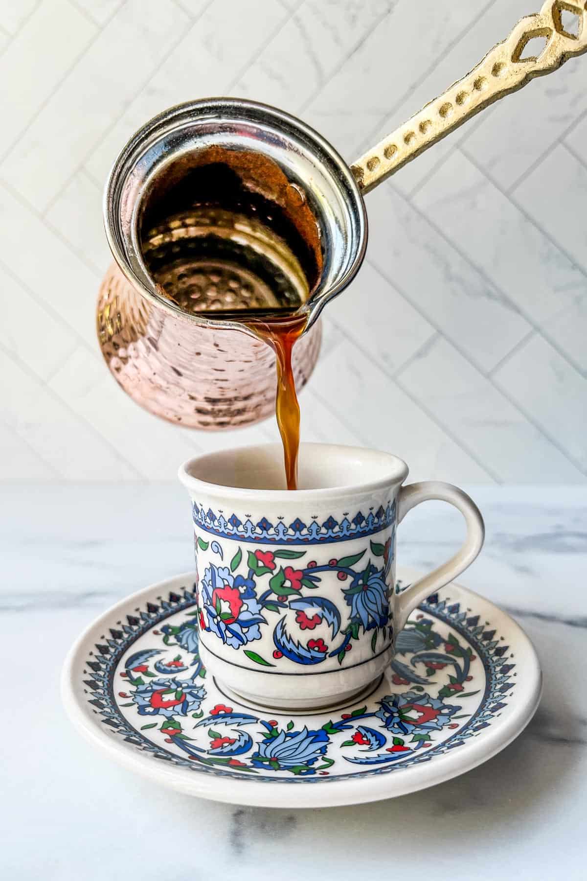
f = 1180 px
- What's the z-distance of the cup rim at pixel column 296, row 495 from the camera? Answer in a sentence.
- The cup rim at pixel column 296, row 495 appears at a camera distance of 0.303 metres.
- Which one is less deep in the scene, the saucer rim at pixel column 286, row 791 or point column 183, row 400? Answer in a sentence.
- Measured from the camera, the closer of the saucer rim at pixel column 286, row 791 and point column 183, row 400 is the saucer rim at pixel column 286, row 791.
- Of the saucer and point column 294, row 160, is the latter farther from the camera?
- Yes
